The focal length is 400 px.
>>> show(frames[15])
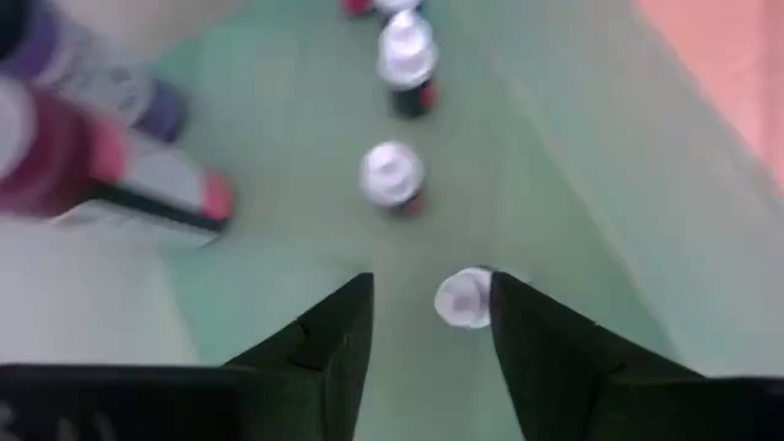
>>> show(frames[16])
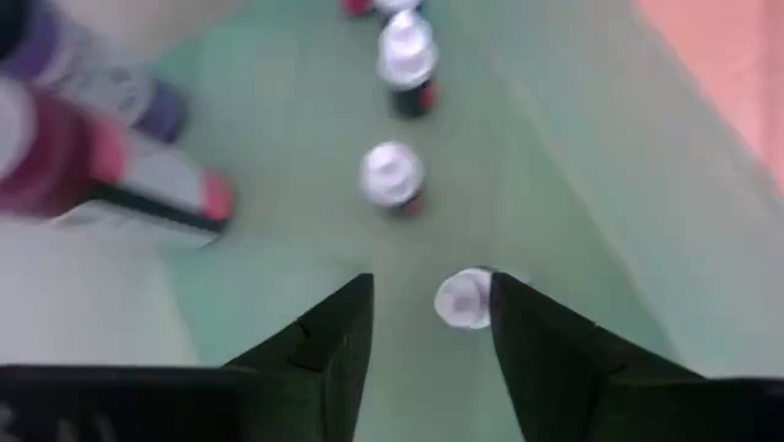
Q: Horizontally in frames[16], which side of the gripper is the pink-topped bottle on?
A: left
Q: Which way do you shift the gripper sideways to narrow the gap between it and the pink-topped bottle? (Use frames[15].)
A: left
